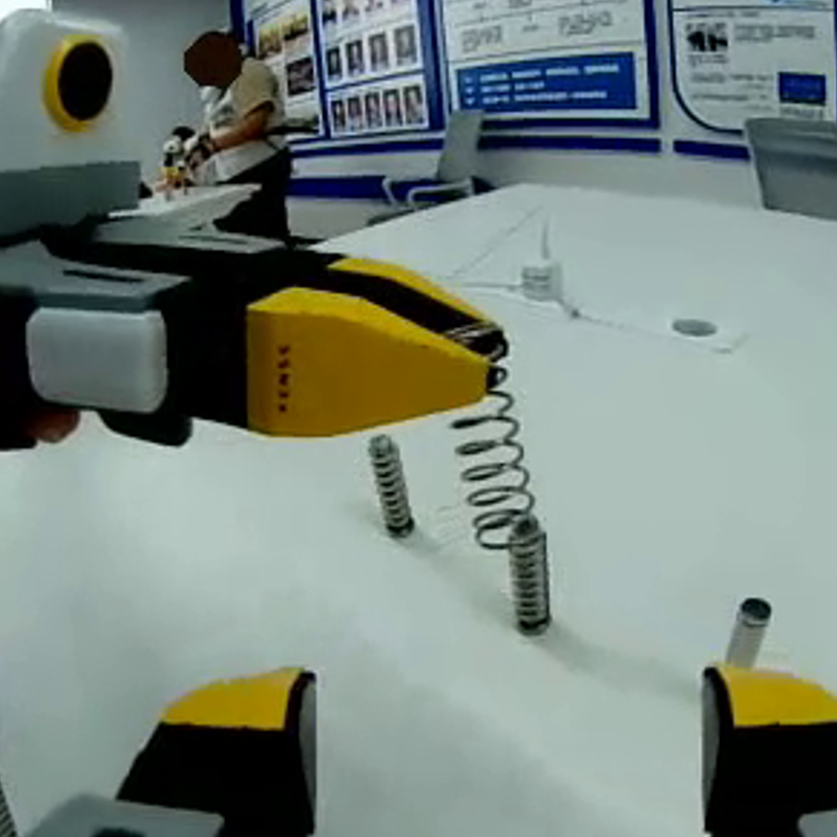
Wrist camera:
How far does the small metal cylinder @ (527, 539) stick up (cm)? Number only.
5.6

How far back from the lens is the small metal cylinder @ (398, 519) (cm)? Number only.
31.3

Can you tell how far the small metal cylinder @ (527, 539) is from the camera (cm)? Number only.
23.0

